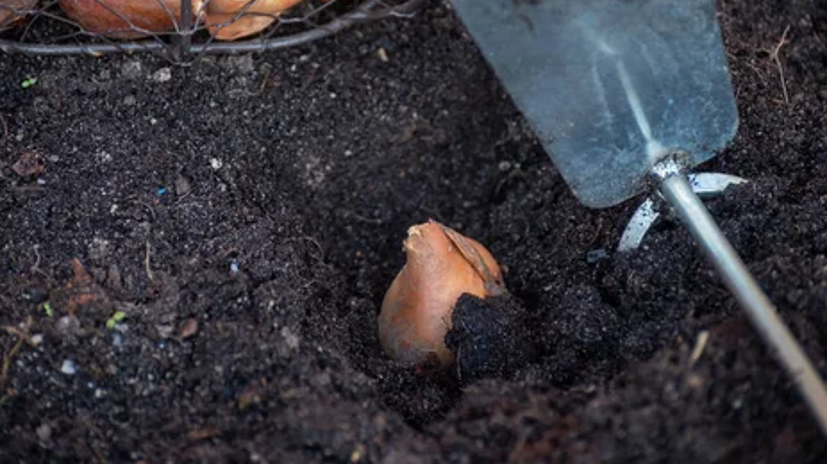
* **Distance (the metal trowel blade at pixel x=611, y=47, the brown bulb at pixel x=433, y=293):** 94 mm
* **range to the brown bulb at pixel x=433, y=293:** 488 mm
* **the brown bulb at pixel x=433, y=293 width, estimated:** 42 mm
